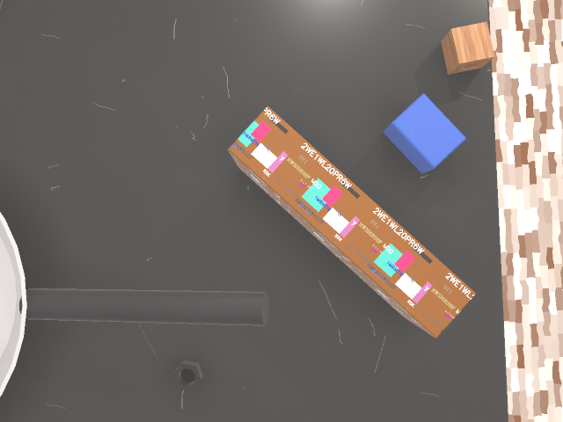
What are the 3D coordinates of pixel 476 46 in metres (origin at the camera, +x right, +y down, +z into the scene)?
(0.144, -0.122, 0.400)

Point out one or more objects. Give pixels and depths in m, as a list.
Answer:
- block [467, 47]: 0.400 m

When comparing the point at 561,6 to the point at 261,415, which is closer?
the point at 261,415

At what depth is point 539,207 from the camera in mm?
1280

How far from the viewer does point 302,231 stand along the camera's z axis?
1.380 ft

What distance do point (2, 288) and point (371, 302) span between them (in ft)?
0.931

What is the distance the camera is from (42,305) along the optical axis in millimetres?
371

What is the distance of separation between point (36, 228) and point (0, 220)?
45 millimetres

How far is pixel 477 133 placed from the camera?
0.424 metres

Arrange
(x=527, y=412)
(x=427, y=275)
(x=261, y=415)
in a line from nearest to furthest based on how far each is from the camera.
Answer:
(x=427, y=275)
(x=261, y=415)
(x=527, y=412)

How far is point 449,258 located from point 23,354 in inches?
13.26

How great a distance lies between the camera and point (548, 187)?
1282 millimetres

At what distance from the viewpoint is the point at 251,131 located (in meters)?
0.330

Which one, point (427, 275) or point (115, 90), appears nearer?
point (427, 275)

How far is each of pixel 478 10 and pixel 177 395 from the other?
0.383 metres

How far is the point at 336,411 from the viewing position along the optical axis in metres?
0.415

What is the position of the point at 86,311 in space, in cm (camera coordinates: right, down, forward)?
(-13.2, 6.8, 36.5)

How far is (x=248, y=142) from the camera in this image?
329mm
